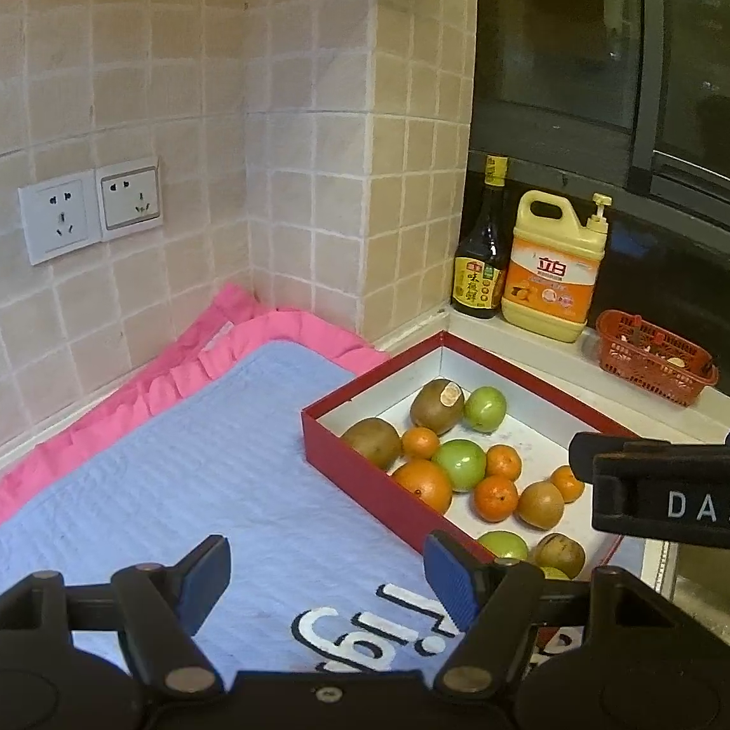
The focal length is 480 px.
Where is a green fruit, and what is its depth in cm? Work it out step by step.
Location: (461, 458)
Edges: (447, 441), (478, 482)
Size in pixels = sqrt((478 - 447)**2 + (482 - 441)**2) = 51 px
Real size ~ 4.8 cm
Distance = focal length * real size / size in pixels = 480 * 4.8 / 51 = 45.2 cm
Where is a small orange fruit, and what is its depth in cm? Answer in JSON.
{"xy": [500, 460], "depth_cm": 43.4}
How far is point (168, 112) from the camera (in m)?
0.433
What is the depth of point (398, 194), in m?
0.529
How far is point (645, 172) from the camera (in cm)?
49.7
